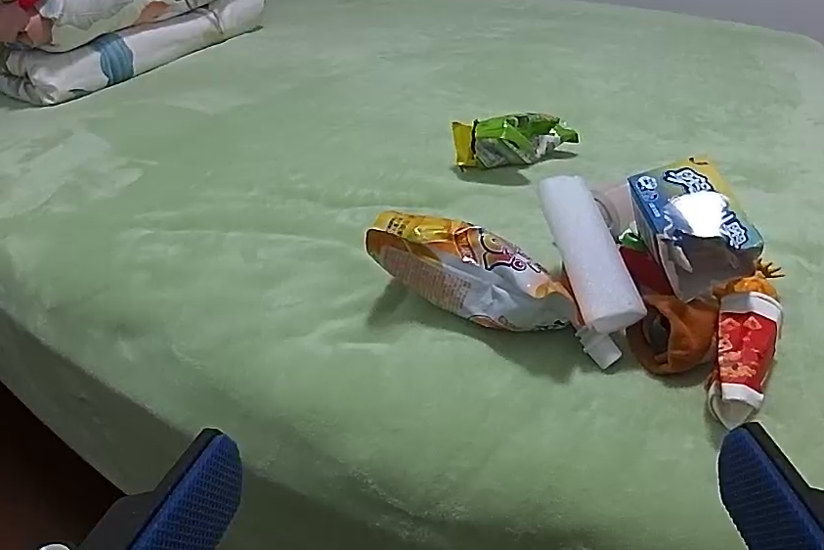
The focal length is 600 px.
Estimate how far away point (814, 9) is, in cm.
193.1
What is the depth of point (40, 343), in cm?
41.5
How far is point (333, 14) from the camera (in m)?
1.486
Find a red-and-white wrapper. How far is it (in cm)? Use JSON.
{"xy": [744, 354], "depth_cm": 28.2}
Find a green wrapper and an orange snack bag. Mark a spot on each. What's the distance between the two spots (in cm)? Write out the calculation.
Green wrapper: at (514, 139), depth ~ 53.6 cm
Orange snack bag: at (470, 276), depth ~ 34.6 cm
Difference across the image ~ 12.7 cm
Depth difference = 53.6 - 34.6 = 19.0 cm
Total distance = sqrt(difference across the image**2 + depth difference**2) = sqrt(12.7**2 + 19.0**2) = 22.9 cm
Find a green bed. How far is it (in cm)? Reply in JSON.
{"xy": [304, 183], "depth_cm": 54.9}
